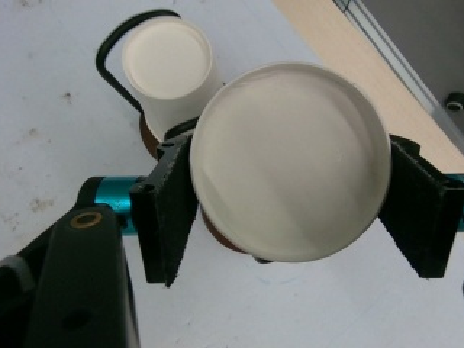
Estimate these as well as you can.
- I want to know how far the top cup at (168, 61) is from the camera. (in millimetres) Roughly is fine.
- The camera is 191 millimetres from the top cup at (168, 61).
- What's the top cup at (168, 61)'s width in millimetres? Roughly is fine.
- Probably around 51 millimetres.
